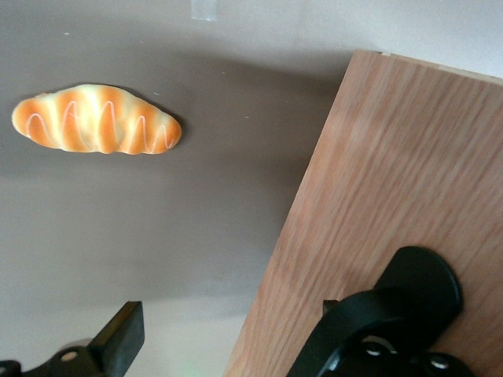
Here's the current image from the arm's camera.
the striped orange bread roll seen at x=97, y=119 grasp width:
2 inches
